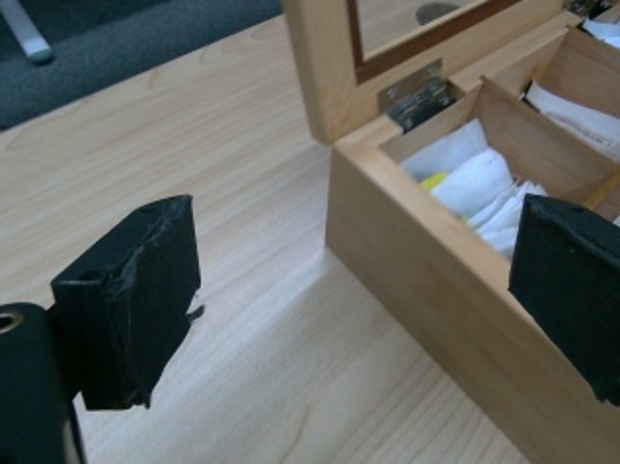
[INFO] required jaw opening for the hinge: 0.019 m
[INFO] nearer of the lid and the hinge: the lid
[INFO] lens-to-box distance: 0.203 m
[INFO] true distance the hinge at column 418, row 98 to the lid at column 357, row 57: 0.038 m
